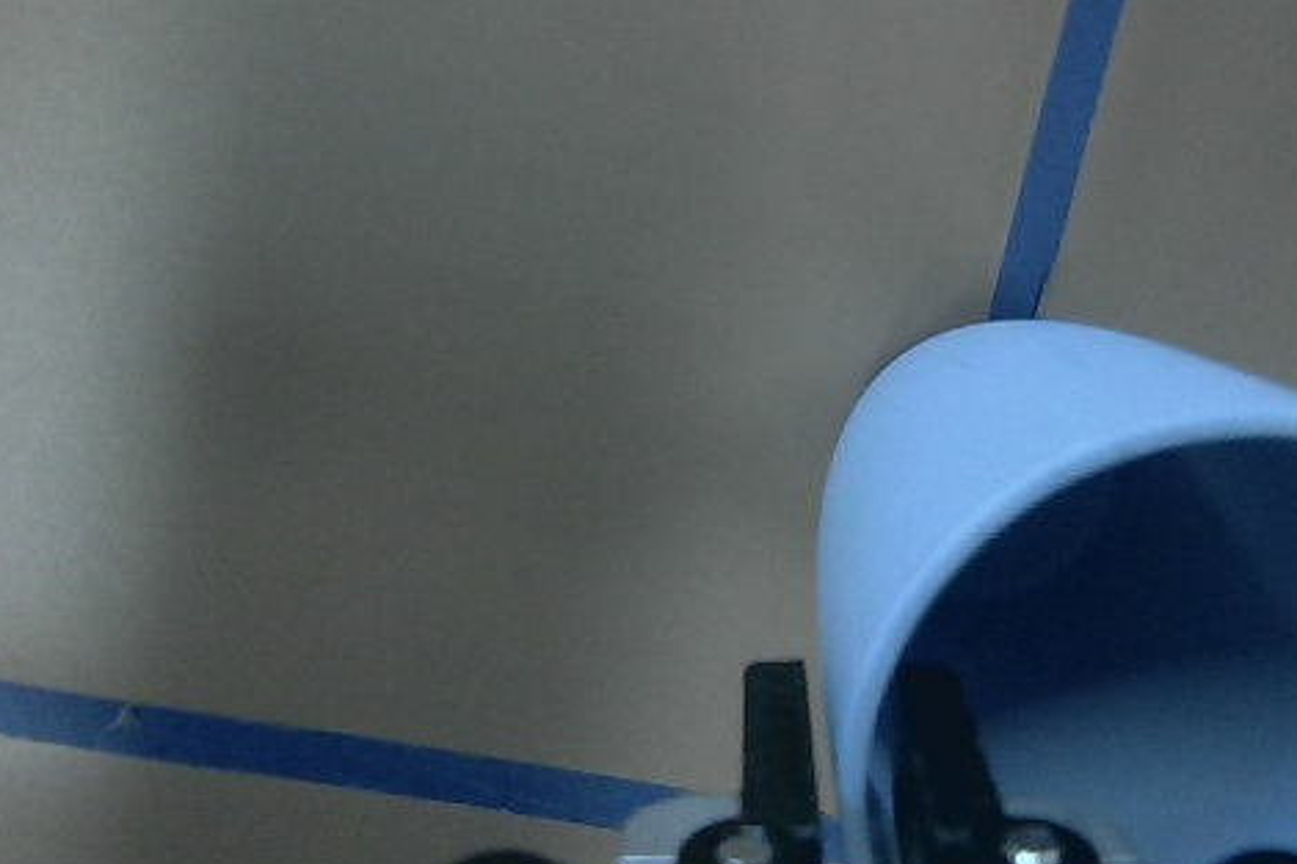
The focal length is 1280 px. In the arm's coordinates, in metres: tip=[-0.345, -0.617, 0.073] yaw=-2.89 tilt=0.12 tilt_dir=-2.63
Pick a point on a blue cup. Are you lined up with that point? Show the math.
Blue cup: at (1232, 616)
Spot straight below the gripper: (770, 563)
Gap right in the image ~ 0.067 m
Gap up in the image ~ 0.002 m
Image right, in the arm's axes = (cos(yaw), sin(yaw)) = (cos(-2.89), sin(-2.89)) = (-0.969, -0.249)
Image up, in the arm's axes = (-sin(yaw), cos(yaw)) = (0.249, -0.969)
Move = gap right * image right + gap up * image up = 0.067 * (-0.969, -0.249) + 0.002 * (0.249, -0.969) = (-0.064, -0.019) m
New position = tip + move = (-0.345, -0.617) + (-0.064, -0.019) = (-0.409, -0.636) m
Length of the move = sqrt((-0.064)**2 + (-0.019)**2) = 0.067 m
Lined up (within 0.02 m)? 0.067 >= 0.02, so no
